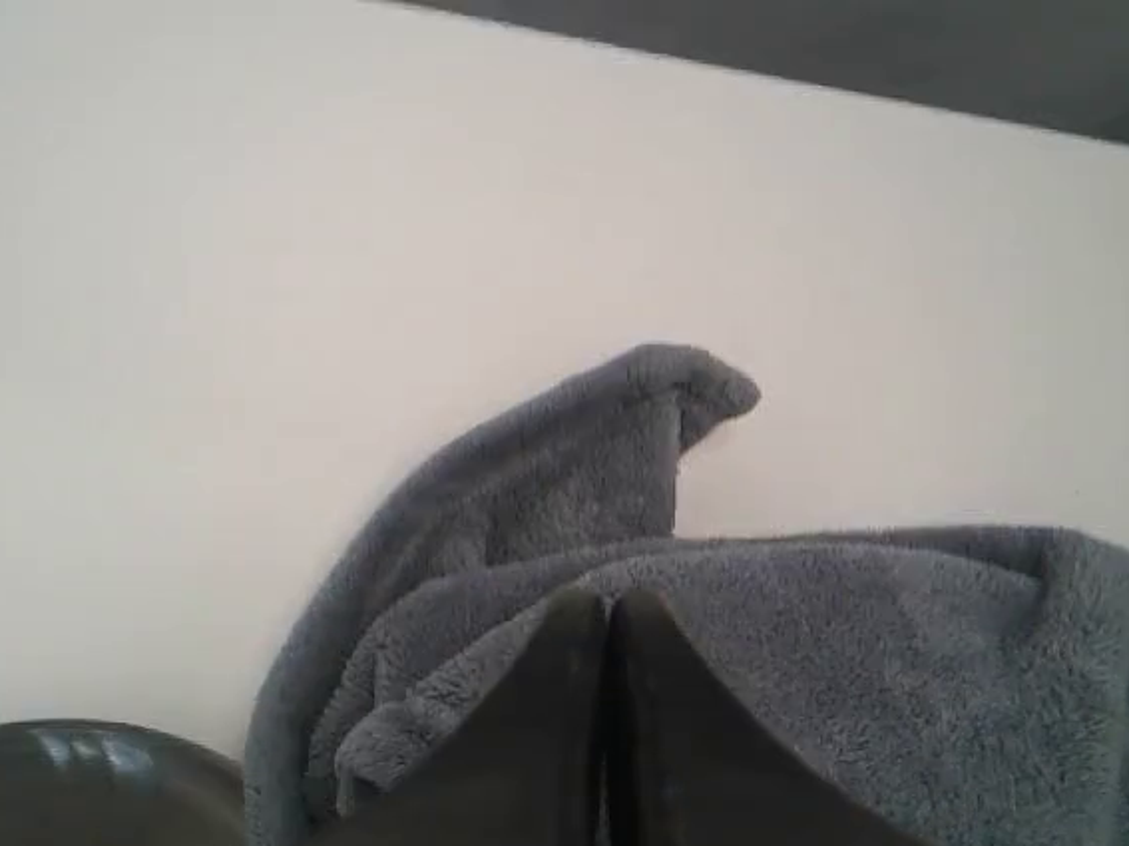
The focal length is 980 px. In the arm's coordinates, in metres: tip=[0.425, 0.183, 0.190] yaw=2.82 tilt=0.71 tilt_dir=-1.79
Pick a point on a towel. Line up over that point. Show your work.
Towel: at (1008, 687)
Spot straight below the gripper: (640, 761)
Offset right in the picture ≈ 0.092 m
Offset up in the picture ≈ 0.017 m
Picture right, in the arm's axes = (cos(yaw), sin(yaw)) = (cos(2.82), sin(2.82)) = (-0.949, 0.316)
Picture up, in the arm's axes = (-sin(yaw), cos(yaw)) = (-0.316, -0.949)
Move = offset right × picture right + offset up × picture up = 0.092 × (-0.949, 0.316) + 0.017 × (-0.316, -0.949) = (-0.093, 0.013) m
Target = tip + move = (0.425, 0.183) + (-0.093, 0.013) = (0.332, 0.196) m
Distance to move = √((-0.093)² + 0.013²) = 0.094 m
Lined up before the move (within 0.02 m)? 0.094 ≥ 0.02, so no
